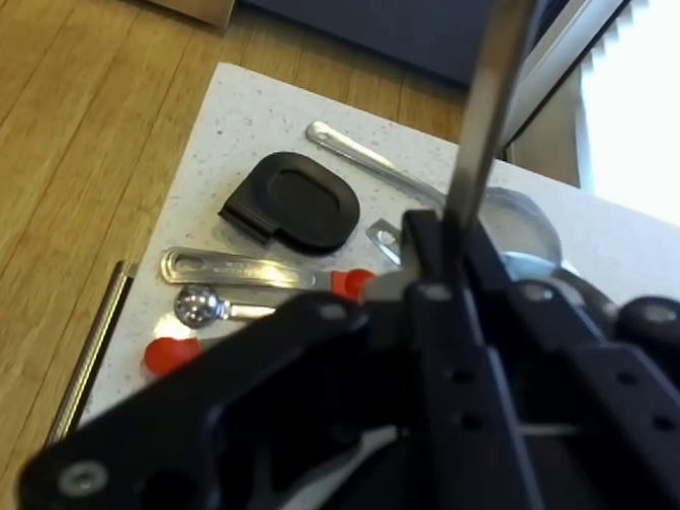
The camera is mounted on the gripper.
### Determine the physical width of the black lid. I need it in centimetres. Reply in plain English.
Probably around 6.3 cm.

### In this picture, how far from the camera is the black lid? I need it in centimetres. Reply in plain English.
39.9 cm, roughly.

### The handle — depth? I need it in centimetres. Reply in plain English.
Estimated at 11.9 cm.

